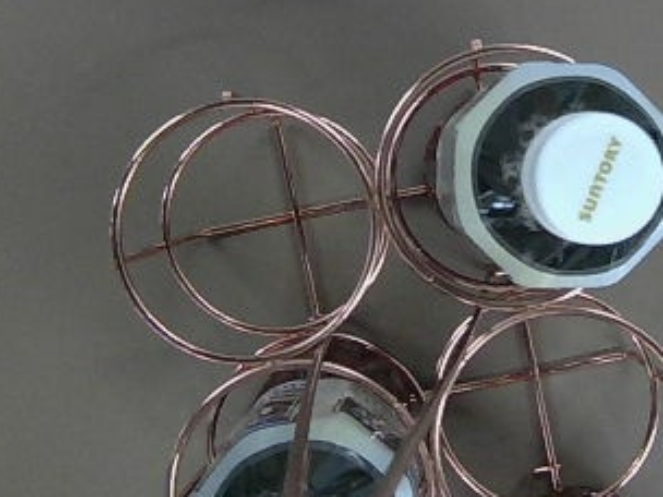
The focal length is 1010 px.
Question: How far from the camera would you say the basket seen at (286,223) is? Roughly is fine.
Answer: Its depth is about 46 centimeters.

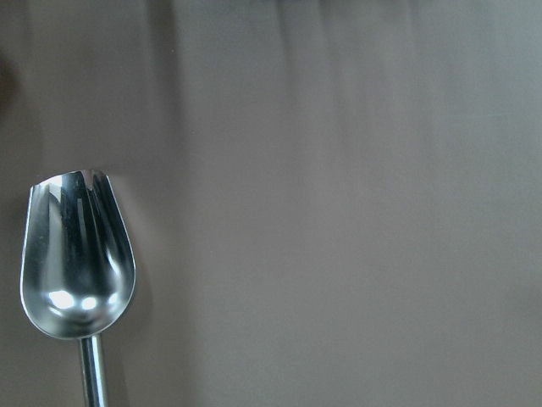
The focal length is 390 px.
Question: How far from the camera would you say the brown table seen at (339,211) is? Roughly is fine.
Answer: Its depth is about 38 centimeters.

